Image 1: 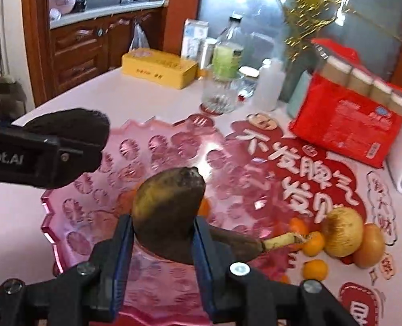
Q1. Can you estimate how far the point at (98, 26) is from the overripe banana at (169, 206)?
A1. Approximately 1651 millimeters.

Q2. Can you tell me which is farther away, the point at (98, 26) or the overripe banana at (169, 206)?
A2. The point at (98, 26) sits farther back.

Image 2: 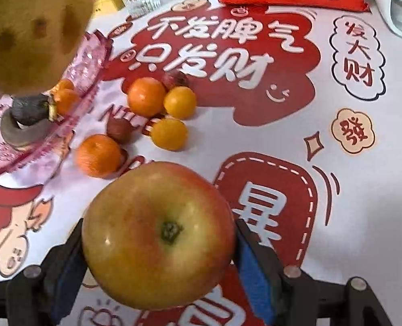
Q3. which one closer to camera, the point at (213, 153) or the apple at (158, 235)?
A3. The apple at (158, 235), it seems.

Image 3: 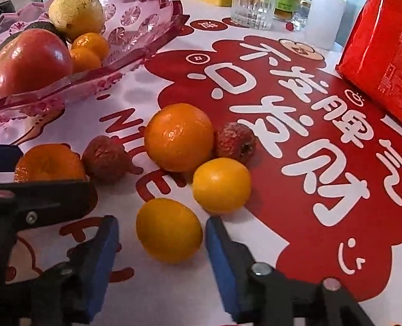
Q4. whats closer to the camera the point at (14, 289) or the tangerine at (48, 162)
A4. The nearer one is the point at (14, 289).

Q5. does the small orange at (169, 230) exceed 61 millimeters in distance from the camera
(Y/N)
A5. Y.

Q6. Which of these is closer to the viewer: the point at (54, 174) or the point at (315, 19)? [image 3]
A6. Pretty sure it's the point at (54, 174).

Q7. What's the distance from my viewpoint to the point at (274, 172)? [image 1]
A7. About 435 millimeters from the camera.

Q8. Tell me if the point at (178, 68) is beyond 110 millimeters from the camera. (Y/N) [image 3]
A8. Y.

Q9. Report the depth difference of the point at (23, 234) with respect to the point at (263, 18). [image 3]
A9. About -247 millimeters.

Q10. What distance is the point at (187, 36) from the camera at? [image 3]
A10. It's roughly 320 millimeters from the lens.

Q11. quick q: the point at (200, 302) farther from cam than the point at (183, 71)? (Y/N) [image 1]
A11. N.

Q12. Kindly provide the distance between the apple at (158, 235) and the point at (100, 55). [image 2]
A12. About 300 millimeters, straight-line.

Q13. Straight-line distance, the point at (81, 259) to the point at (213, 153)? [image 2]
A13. 170 millimeters or so.

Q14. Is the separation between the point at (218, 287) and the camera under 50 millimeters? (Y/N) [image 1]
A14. N.

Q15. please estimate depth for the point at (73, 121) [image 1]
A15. Around 146 millimeters.

